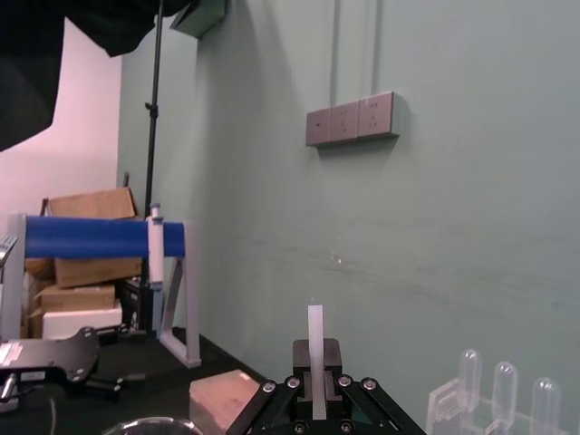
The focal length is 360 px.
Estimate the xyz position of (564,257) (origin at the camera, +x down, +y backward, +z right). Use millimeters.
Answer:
(52, -535, 409)

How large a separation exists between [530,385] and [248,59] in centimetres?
117.9

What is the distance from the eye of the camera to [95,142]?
236.7cm

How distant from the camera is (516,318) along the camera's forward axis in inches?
22.88

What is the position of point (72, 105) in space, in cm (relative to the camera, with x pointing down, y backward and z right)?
(-75.5, -226.4, -141.3)

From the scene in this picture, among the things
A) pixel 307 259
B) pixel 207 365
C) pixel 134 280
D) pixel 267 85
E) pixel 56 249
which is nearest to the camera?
pixel 56 249

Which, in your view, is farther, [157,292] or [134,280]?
[134,280]

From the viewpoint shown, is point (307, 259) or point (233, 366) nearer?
point (233, 366)

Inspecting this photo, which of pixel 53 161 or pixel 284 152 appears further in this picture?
pixel 53 161

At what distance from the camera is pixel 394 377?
29.63 inches

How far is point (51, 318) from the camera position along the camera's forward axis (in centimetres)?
153.5

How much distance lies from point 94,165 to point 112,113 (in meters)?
0.38

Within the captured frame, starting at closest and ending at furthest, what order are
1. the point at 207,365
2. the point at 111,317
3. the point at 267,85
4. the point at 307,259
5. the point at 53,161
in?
the point at 207,365 < the point at 307,259 < the point at 267,85 < the point at 111,317 < the point at 53,161

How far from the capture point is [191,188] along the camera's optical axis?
154.3 cm

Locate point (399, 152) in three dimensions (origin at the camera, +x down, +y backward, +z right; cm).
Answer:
(-15.1, -76.0, 22.5)

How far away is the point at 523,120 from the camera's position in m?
0.58

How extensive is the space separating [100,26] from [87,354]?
1.13 m

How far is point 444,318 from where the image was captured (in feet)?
2.21

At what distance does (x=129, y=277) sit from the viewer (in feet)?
6.00

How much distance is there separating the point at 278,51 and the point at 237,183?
0.45 m

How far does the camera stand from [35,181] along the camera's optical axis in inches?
85.51

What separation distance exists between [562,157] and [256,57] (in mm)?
947

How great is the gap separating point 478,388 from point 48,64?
1.37 m
